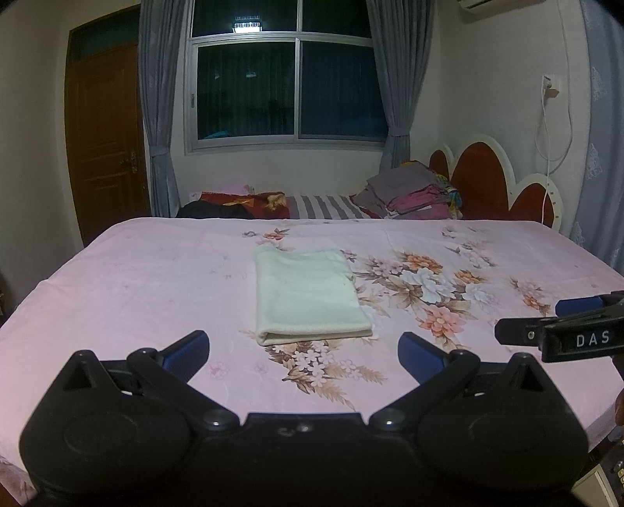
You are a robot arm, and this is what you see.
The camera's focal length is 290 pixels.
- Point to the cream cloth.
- column 308, row 293
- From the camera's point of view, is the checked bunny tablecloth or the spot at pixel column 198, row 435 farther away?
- No checked bunny tablecloth visible
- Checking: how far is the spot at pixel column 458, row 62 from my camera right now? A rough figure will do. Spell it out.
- One thousand six hundred twenty-one millimetres
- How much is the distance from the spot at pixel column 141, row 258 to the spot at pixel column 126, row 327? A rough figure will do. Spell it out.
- Two hundred seventy-four millimetres
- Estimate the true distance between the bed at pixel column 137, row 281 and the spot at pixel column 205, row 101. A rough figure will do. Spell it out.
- Two thousand eleven millimetres
